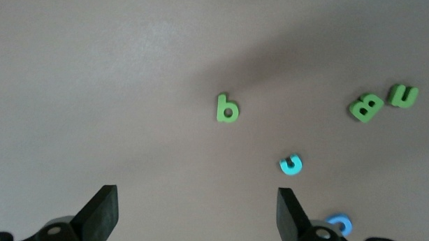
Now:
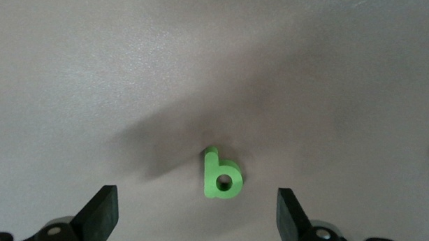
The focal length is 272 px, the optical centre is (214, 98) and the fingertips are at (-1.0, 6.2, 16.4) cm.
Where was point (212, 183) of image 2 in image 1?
[221, 112]
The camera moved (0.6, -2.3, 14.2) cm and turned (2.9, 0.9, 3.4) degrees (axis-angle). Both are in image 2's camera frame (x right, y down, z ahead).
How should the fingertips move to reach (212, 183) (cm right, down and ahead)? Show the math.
Same point in image 1: (221, 112)
Lens distortion: small
Corrected for the turn = (221, 112) rotated by (-2.9, -0.9, -3.4) degrees = (218, 126)
Disparity in y = 126 - 183 = -57 px
Pixels from centre = 126 - 98 = 28 px
Depth = (focal length * move down - pixels from centre * move ahead) / disparity = (272 * (-2.3) - 28 * 14.2) / (-57) = (-625.6 - 397.6) / (-57) = -1023.2 / (-57) = 18.0 cm
Right of the camera = (x - centre x) * depth / focal length = (212 - 214) * 18.0 / 272 = -0.1 cm
Down from the camera = (y - centre y) * depth / focal length = (183 - 98) * 18.0 / 272 = 5.6 cm
From the fingertips = (right, down, depth) - fingertips = (-0.1, 5.6, 18.0) - (-1.0, 6.2, 16.4) = (0.9, -0.6, 1.6) cm
Between the fingers? no
